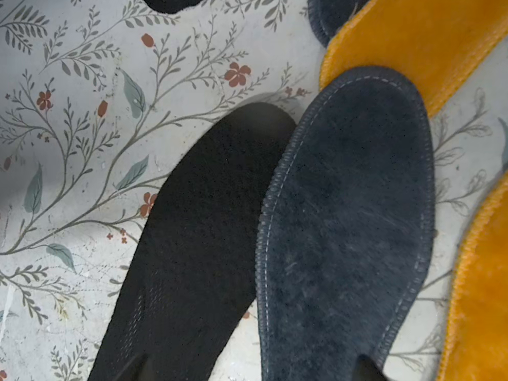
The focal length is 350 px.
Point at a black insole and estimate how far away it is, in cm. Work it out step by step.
Pixel: (189, 288)
Endpoints: (128, 269), (242, 313)
Size in pixels = sqrt((242 - 128)^2 + (313 - 269)^2) = 122 px
Physical size: about 7.2 cm
Depth = focal length * physical size / size in pixels = 350 * 7.2 / 122 = 20.7 cm
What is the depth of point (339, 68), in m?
0.18
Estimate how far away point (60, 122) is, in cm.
23.4
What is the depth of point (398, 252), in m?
0.17
